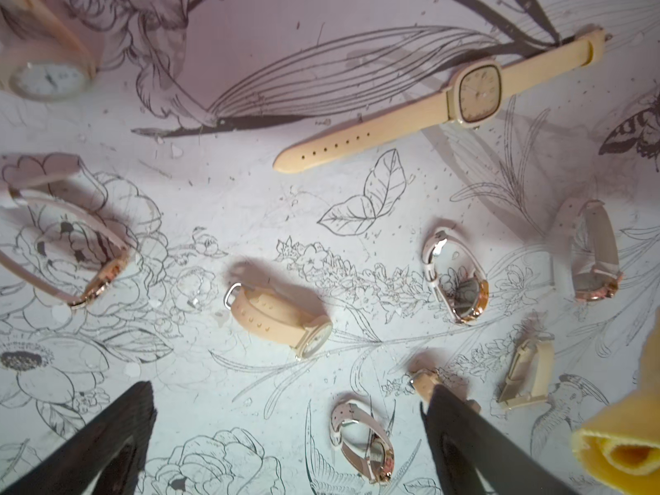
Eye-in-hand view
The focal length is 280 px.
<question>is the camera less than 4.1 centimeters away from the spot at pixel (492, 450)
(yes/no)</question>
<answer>no</answer>
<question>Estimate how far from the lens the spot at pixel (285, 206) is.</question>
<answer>17.5 centimeters</answer>
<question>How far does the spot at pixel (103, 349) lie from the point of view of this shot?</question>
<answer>16.7 centimeters</answer>
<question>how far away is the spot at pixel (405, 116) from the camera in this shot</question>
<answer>17.9 centimeters</answer>
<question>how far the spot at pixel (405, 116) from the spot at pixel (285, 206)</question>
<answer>9.1 centimeters</answer>
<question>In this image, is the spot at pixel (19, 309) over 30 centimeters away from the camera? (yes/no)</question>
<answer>no</answer>
